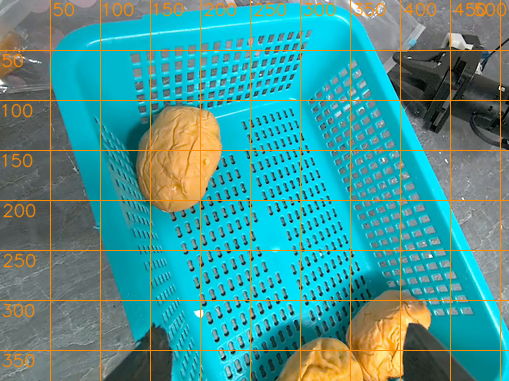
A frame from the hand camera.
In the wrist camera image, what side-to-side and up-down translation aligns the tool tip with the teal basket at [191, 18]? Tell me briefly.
73mm left and 78mm up.

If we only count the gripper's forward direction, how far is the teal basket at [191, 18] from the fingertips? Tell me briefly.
Around 196mm forward.

